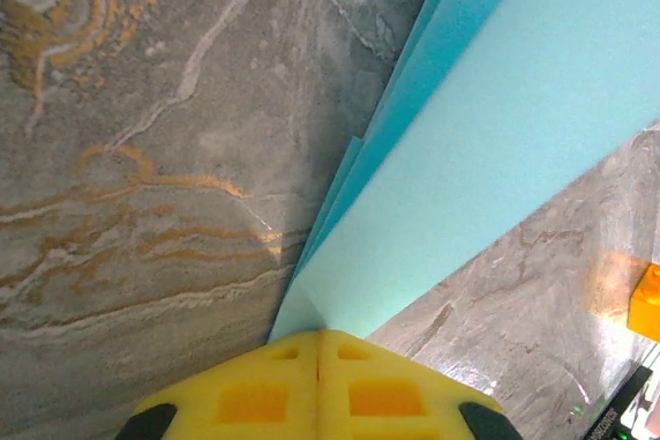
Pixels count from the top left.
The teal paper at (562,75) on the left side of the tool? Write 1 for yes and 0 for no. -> 0
